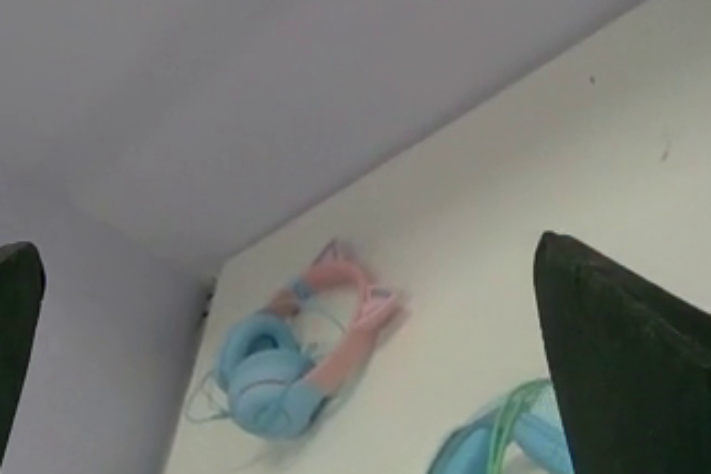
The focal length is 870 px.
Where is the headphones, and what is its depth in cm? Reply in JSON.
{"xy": [275, 382], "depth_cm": 77.4}
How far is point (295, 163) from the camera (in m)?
1.008
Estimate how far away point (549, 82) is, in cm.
81.8
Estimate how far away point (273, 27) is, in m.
0.870
